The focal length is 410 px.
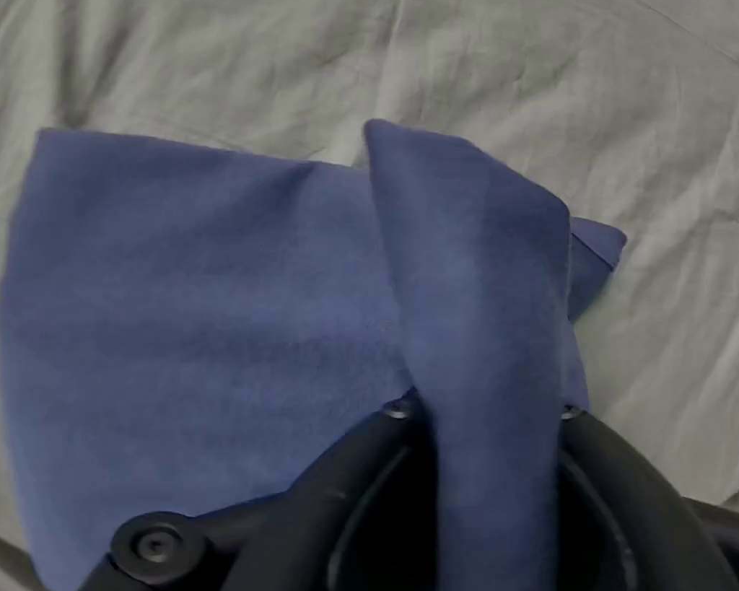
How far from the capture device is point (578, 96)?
6.97 inches

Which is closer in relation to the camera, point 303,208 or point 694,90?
point 303,208

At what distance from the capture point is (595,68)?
17.9cm

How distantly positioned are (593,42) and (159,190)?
23.5cm

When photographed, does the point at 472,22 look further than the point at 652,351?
No

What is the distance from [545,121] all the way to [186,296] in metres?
0.176

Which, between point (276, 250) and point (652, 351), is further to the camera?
point (652, 351)

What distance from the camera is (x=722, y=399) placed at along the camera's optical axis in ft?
0.672

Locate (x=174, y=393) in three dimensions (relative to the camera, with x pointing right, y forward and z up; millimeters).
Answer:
(-70, 137, -36)

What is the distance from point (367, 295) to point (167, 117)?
105mm

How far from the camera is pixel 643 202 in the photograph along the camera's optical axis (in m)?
0.187

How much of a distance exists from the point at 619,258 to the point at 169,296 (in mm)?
204

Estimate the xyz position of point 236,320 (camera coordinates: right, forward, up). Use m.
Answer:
(-0.046, 0.142, -0.010)

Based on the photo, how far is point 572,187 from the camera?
0.583 feet

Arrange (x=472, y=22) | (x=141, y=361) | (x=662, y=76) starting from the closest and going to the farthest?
(x=141, y=361) → (x=472, y=22) → (x=662, y=76)

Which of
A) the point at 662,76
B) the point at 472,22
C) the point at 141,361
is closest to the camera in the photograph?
the point at 141,361

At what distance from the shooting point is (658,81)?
7.43 inches

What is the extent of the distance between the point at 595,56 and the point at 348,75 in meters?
0.146

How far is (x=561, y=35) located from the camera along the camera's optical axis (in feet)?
0.573

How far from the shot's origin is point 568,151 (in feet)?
0.579

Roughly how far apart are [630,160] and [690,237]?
0.223 ft

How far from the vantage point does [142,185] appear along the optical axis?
136 mm

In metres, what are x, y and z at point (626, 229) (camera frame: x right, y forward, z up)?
(0.135, 0.185, 0.031)
